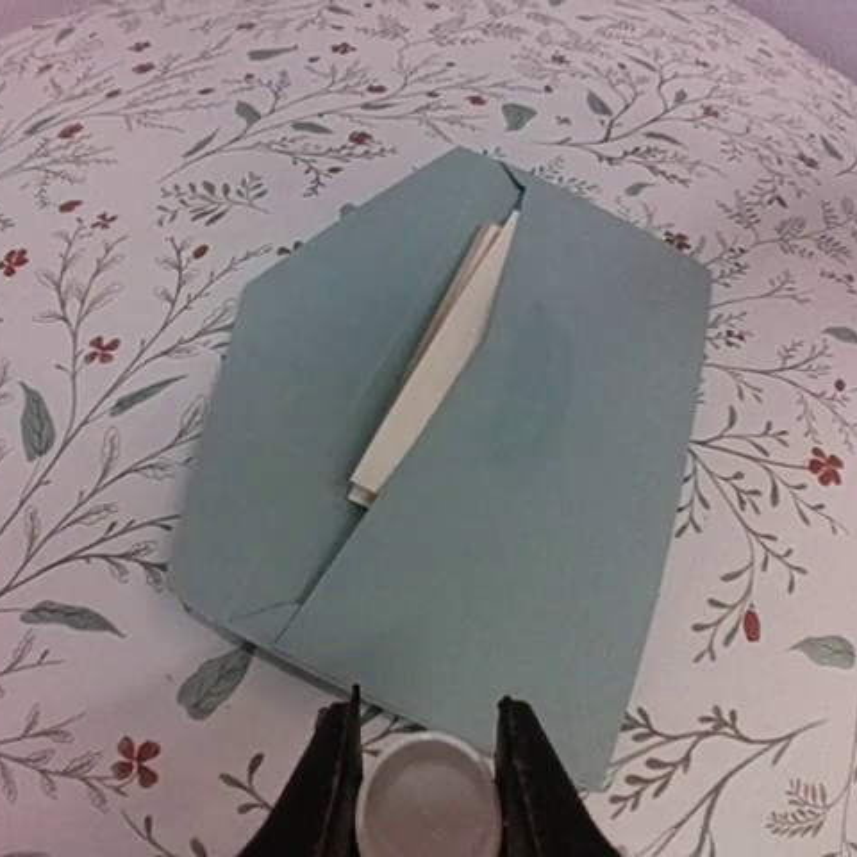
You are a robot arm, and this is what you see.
From this photo, how wide is the teal envelope @ 497,572 in centimeters? Answer: 15.5 centimetres
